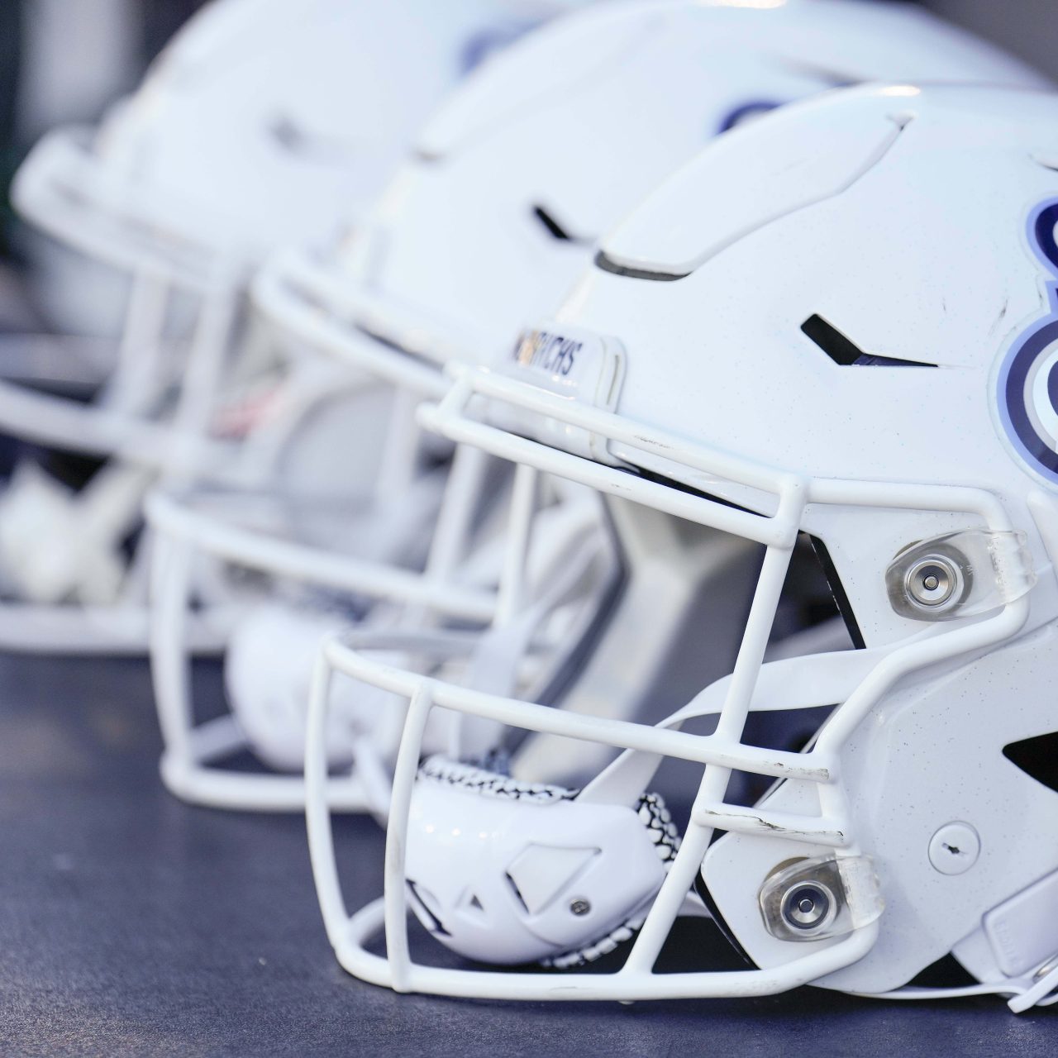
**How far is the white chin cup at (531, 864) from where the picture was taken in inches? Round it.**
Approx. 28 inches.

**how far away is the white football helmet at (973, 546) from the camera in this shot
(in inches) Round it.**
Approx. 27 inches.

